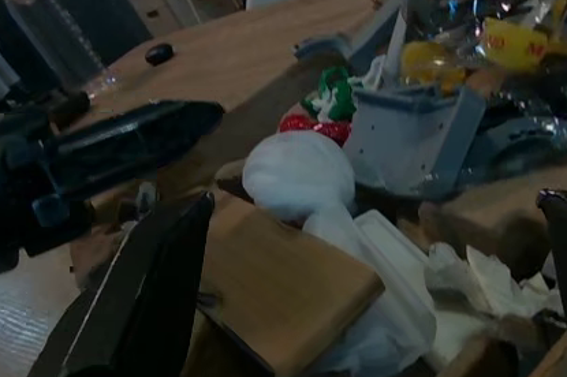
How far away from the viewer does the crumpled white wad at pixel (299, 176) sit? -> 20.6 cm
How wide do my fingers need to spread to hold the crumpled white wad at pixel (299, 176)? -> 4.4 cm
